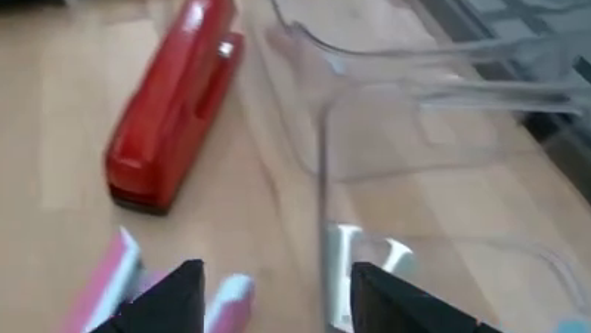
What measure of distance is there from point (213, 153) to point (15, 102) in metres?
0.156

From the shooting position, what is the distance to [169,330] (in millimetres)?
68

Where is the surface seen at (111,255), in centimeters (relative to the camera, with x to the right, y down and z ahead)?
(-9.4, 4.5, 23.2)

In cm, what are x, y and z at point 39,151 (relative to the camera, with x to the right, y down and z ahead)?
(-17.3, -1.0, 30.6)

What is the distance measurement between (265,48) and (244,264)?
19.7cm

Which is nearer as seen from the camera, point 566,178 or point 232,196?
point 232,196

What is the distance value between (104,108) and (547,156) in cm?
30.9

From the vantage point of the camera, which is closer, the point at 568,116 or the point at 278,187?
the point at 278,187

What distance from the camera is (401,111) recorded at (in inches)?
14.14

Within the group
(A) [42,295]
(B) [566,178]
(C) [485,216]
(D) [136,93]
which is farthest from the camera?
(B) [566,178]

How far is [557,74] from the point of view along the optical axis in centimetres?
39.3

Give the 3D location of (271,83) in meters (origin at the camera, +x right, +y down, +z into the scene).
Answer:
(-0.020, -0.062, 0.369)

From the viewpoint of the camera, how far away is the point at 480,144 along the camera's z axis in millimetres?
344

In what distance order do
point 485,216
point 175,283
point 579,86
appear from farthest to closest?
point 579,86
point 485,216
point 175,283

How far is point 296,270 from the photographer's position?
0.884 feet

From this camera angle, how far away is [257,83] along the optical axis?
1.206ft

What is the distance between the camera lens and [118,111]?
1.106ft

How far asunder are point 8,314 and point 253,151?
0.177 m

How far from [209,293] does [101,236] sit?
7.5 centimetres

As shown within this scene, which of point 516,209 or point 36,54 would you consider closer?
point 516,209

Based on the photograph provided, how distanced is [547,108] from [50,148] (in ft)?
1.109

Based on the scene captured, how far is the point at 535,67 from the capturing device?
0.388 m

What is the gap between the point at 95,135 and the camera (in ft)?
1.052
